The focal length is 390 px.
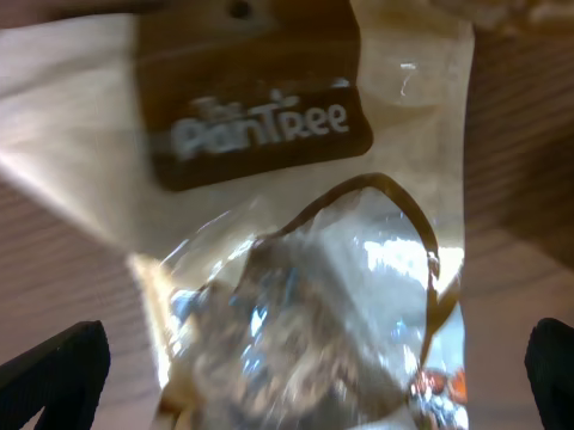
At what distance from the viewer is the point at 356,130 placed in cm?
12.6

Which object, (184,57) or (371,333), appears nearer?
(184,57)

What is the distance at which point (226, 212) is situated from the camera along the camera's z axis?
12.0cm

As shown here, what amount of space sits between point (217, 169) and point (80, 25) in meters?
0.063

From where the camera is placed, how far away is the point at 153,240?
0.121m

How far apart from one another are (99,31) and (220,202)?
6.3 centimetres

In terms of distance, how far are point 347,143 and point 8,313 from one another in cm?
14.9

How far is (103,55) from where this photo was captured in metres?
0.114

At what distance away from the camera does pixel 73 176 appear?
0.110 meters

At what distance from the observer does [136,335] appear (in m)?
0.161

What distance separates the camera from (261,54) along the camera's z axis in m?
0.118

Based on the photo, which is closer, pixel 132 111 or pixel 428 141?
pixel 132 111

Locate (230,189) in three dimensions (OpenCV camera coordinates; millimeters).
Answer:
(-16, -8, 116)

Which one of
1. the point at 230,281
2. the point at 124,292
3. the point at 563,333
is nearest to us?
the point at 563,333

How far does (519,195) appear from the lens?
0.143 metres

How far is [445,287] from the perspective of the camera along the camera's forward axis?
5.81 inches

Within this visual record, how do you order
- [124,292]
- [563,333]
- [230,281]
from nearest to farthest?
[563,333], [230,281], [124,292]

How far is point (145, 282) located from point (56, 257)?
1.45 inches

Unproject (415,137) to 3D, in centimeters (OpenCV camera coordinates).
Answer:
(4.8, -2.9, 14.1)

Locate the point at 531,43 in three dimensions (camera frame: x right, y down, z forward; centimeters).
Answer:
(9.0, -6.4, 13.5)

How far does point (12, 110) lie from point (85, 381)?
7.4cm

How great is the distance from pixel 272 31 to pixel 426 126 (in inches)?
2.55

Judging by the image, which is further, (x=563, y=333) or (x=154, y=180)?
(x=154, y=180)
